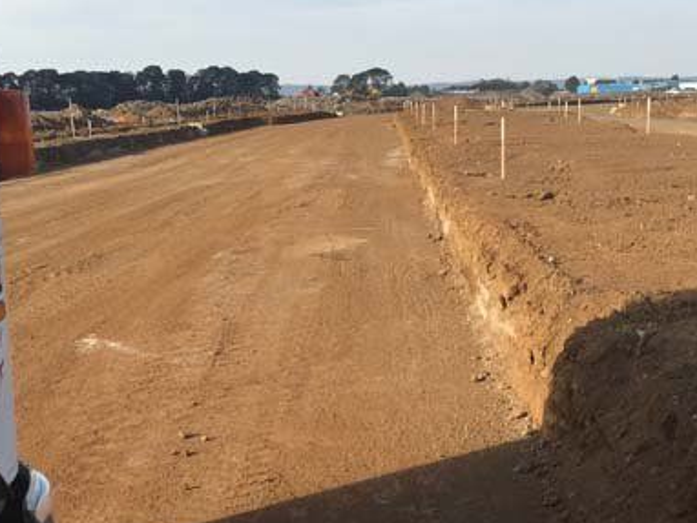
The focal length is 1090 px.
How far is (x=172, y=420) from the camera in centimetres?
814

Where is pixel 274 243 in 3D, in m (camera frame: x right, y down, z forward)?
(-1.13, -0.28, 16.60)

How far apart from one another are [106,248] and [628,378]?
10.9 m

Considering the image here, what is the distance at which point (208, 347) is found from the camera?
10.3 m

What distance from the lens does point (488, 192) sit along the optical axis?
19342mm

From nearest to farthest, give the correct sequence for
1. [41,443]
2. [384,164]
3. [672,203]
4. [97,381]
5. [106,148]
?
[41,443], [97,381], [672,203], [384,164], [106,148]

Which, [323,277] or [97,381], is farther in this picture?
[323,277]

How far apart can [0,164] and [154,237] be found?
549 inches

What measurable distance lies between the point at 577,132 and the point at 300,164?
15.9 metres

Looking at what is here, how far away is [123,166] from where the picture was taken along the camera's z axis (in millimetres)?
34212

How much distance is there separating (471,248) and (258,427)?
6493 millimetres

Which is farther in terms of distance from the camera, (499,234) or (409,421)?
(499,234)

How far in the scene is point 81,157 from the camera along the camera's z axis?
38457 mm

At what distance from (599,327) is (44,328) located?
5839 mm

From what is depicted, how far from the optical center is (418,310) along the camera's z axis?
11.8 m

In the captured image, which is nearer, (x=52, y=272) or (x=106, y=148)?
(x=52, y=272)

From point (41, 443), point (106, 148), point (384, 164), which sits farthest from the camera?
point (106, 148)

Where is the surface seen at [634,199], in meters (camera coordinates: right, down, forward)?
(4.59, -0.99, 17.62)

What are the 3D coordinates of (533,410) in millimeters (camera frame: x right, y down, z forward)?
(1383, 1118, 8135)

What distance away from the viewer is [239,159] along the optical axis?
36172 millimetres

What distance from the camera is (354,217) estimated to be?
19613 millimetres

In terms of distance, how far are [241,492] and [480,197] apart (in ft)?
40.3

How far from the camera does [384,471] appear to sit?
6970 millimetres
